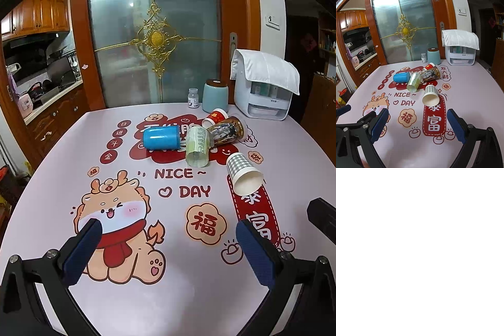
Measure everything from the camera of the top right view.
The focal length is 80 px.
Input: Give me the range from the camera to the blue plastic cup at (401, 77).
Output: 48.0 cm
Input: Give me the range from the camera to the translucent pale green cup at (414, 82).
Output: 41.5 cm
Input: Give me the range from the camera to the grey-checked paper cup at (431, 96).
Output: 32.5 cm
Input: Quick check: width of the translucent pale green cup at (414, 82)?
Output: 5.8 cm
